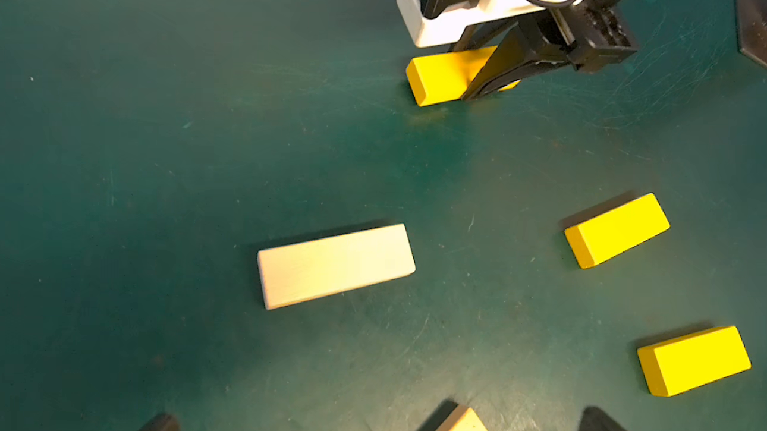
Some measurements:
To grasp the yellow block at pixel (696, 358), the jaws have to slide right.
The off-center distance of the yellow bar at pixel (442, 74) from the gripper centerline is 4 centimeters to the right.
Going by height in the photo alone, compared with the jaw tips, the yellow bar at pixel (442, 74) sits higher.
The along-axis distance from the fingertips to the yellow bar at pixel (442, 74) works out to 21 centimeters.
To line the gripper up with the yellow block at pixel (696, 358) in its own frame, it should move 22 centimeters to the right and 15 centimeters down.
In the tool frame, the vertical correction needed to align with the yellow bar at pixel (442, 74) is 2 centimeters up.
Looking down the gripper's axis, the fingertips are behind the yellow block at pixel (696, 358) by 13 centimeters.
